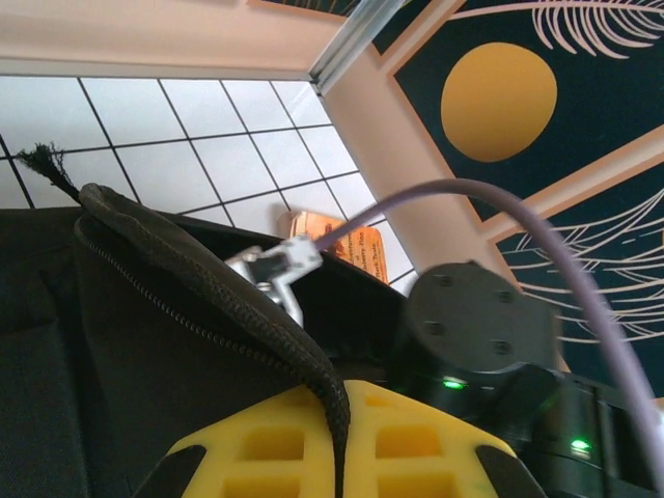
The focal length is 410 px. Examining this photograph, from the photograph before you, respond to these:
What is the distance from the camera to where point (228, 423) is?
71 mm

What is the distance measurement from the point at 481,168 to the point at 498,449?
0.681 m

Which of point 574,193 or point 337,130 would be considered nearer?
point 574,193

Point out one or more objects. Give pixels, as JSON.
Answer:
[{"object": "orange booklet", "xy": [348, 245]}]

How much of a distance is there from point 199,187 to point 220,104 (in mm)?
157

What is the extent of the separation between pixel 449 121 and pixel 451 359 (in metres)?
0.617

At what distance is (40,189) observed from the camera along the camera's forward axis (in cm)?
41.0

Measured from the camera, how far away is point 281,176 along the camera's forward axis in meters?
0.618

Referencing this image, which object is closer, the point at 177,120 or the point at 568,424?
the point at 568,424

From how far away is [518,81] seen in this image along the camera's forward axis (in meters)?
0.614

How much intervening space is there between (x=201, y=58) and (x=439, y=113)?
396mm

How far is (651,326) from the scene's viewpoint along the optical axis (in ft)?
1.919

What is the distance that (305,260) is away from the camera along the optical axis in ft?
0.785

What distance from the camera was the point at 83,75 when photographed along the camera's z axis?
0.492 m

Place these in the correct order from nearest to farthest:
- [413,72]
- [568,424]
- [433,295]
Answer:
1. [433,295]
2. [568,424]
3. [413,72]

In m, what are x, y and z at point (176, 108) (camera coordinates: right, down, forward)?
(-0.208, -0.194, 0.554)

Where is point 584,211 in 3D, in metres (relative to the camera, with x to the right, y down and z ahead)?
(0.377, -0.060, 0.603)

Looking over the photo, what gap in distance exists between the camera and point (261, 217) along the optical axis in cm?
56.4
